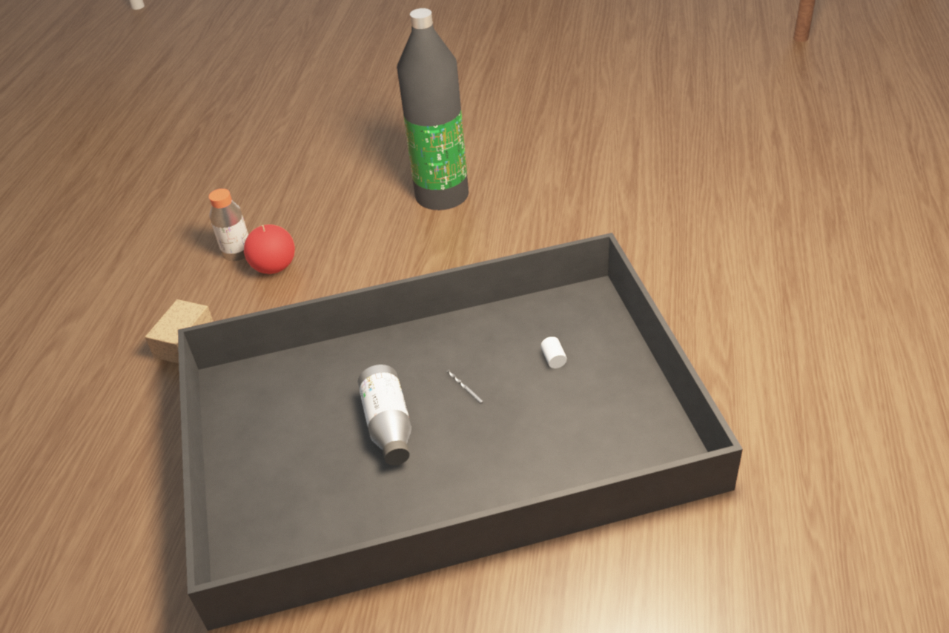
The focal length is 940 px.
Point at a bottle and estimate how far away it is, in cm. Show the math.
Position in the image: (227, 224)
Edge pixels: (217, 189), (240, 260)
Span in pixels = sqrt((240 - 217)^2 + (260 - 189)^2) = 75 px
True span: about 11.5 cm
Depth = focal length * true span / span in pixels = 940 * 11.5 / 75 = 144.1 cm
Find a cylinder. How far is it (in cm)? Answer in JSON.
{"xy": [553, 352], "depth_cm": 121.7}
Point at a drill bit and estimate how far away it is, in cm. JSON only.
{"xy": [466, 388], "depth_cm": 120.9}
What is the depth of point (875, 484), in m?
1.068
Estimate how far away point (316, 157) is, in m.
1.636
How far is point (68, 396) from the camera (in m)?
1.260
